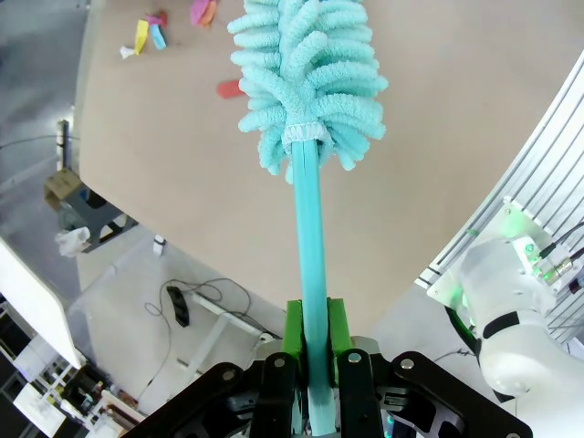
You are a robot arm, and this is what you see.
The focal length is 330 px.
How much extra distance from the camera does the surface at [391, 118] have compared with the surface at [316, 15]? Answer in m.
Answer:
Roughly 0.24 meters.
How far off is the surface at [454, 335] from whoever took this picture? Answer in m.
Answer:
Somewhere near 1.54 meters.
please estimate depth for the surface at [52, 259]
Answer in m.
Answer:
That's 2.53 meters.
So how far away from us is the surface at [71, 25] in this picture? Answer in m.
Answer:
Maybe 1.28 meters.
